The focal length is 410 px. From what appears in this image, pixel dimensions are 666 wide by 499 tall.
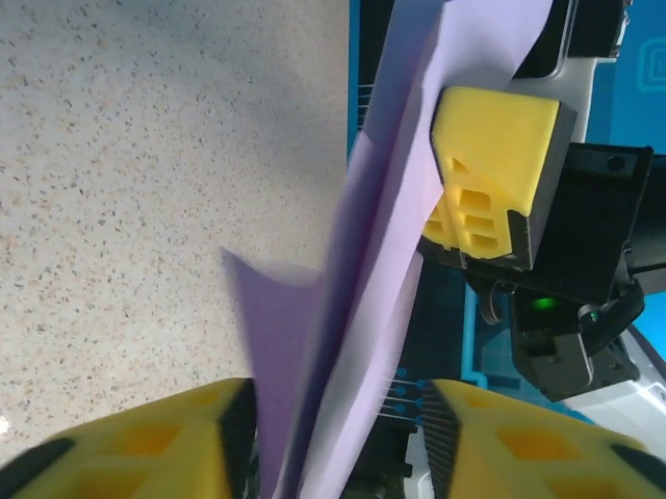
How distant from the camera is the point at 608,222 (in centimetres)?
14.7

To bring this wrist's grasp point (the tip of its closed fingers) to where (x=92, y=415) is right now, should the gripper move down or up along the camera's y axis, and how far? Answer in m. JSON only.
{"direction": "down", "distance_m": 0.063}

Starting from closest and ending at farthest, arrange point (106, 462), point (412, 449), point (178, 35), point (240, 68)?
point (106, 462)
point (178, 35)
point (240, 68)
point (412, 449)

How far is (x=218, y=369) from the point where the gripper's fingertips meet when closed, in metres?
0.288

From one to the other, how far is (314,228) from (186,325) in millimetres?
272

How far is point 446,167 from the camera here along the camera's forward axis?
114 mm

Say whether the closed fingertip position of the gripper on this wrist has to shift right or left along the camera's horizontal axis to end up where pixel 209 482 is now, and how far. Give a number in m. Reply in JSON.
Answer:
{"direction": "left", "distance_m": 0.020}

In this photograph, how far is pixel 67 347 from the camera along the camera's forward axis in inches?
8.53

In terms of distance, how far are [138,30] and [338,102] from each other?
40.3 centimetres

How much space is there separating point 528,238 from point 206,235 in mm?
260

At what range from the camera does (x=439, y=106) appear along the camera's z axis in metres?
0.107

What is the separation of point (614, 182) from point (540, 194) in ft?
0.185

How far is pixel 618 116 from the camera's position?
608 millimetres

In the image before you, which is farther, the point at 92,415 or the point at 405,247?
the point at 92,415

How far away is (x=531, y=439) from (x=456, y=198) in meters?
0.074

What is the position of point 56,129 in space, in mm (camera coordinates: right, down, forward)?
(-142, -61, 206)

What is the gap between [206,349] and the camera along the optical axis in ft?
1.100

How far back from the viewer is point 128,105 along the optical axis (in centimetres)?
24.8

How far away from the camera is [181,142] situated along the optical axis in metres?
0.295

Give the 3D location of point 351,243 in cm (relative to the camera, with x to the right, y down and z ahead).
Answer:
(0.4, -0.1, 8.5)

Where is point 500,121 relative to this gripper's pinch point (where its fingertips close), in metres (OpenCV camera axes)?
(0.044, -0.069, 0.016)

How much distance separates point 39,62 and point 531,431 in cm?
25.0

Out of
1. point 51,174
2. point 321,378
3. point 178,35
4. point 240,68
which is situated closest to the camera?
point 321,378

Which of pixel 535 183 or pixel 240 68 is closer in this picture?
pixel 535 183

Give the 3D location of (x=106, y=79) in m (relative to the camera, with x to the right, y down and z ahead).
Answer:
(-0.131, -0.098, 0.232)

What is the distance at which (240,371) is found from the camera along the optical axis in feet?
1.276

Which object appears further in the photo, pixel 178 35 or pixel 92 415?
pixel 178 35
